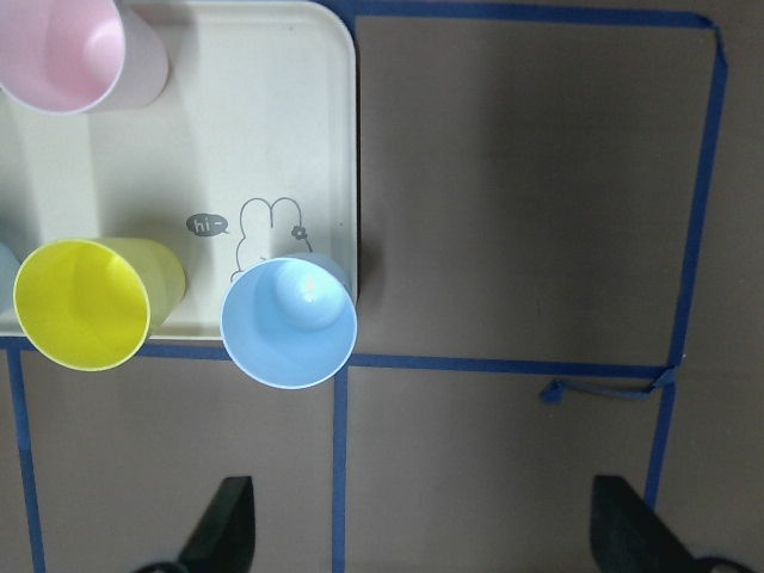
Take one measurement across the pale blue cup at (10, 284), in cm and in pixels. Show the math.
Physical span ≈ 3.9 cm
Endpoints: (10, 250), (10, 307)
Span in the image = 307 - 250 = 57 px
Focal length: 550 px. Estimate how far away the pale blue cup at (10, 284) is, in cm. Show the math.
Depth = focal length × physical span / span in the image = 550 × 3.9 / 57 = 37.6 cm
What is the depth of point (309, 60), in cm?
35.4
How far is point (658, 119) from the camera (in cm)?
36.0
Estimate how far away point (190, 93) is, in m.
0.36
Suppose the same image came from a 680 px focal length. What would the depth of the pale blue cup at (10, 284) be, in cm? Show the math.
Depth = focal length × physical span / span in the image = 680 × 3.9 / 57 = 46.5 cm
